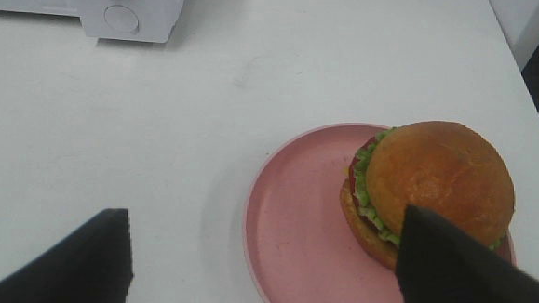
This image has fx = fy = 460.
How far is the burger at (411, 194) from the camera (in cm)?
32.5
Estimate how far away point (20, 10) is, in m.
0.510
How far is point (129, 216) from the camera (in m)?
0.398
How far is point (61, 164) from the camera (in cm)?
43.1
